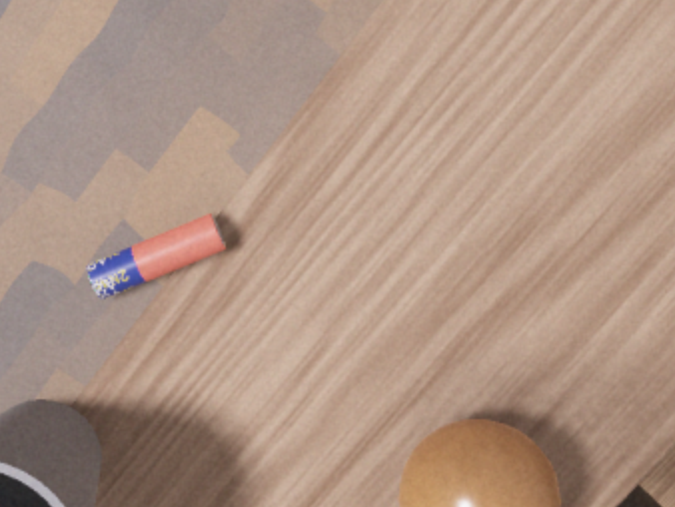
Say the depth of the battery at pixel (156, 256). (Unit: millimeters)
=> 339
What's the distance from my viewpoint to the ball at pixel (480, 498)? (Unit: millimeters)
=> 320
Are the camera and pixel (592, 464) separated by more than 750 mm? (Y/N)
=> N
What distance is pixel (254, 364) from the camera at? (Unit: millimeters)
=> 363
Find the real distance, not the image one, between the ball at pixel (480, 498) and the battery at pixel (156, 256). (Unit: millimeters)
=> 140
